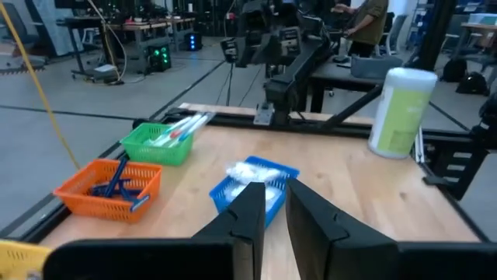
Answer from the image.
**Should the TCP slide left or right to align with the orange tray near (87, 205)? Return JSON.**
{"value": "left"}

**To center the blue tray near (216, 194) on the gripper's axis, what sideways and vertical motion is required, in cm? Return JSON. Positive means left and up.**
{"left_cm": 7.1, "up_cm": -17.8}

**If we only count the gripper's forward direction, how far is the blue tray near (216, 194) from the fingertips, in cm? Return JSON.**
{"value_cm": 28.5}

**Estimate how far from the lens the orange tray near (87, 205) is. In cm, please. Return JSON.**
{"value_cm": 42.2}

